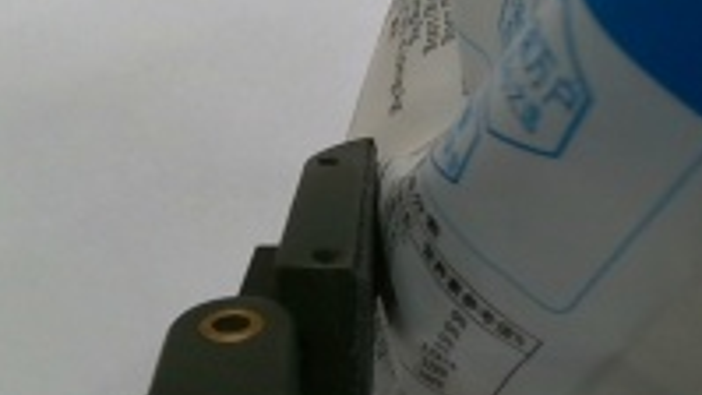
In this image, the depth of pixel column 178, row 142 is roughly 21.1 centimetres.
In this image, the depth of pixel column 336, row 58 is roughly 22.9 centimetres.
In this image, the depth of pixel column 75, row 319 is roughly 18.4 centimetres.
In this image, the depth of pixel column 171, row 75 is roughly 22.2 centimetres.
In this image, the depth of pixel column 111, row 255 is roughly 19.3 centimetres.
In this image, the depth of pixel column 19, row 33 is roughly 22.5 centimetres.
